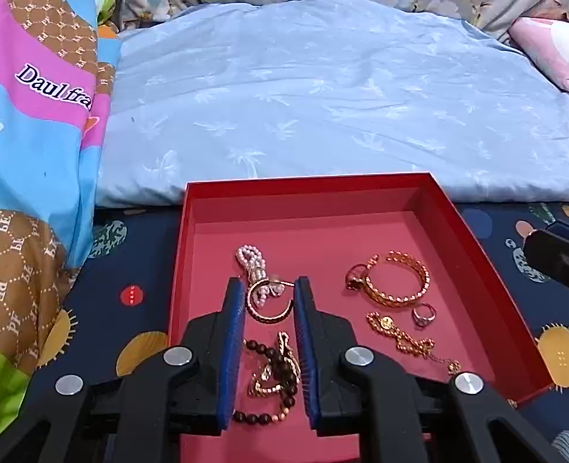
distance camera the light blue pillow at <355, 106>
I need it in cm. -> About 47.7 cm
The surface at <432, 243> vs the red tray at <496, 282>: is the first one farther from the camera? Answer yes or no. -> Yes
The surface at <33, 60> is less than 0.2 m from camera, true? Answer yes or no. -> No
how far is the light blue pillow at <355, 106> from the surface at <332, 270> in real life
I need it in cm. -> About 27.2 cm
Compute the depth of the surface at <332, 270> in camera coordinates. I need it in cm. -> About 31.1 cm
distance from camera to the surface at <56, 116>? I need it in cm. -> About 34.0 cm
